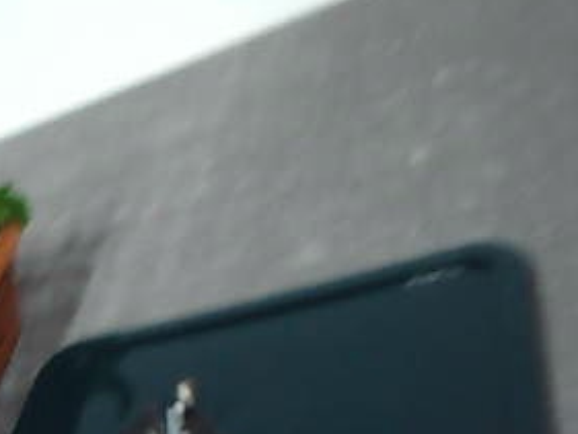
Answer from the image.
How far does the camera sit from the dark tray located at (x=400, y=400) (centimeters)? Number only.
38.6
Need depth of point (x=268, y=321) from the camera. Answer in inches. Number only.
18.2
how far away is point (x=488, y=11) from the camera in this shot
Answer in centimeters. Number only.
62.7
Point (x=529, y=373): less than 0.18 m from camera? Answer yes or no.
no
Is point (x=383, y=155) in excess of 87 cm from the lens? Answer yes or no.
no
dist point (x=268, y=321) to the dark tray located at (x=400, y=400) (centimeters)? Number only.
9.8
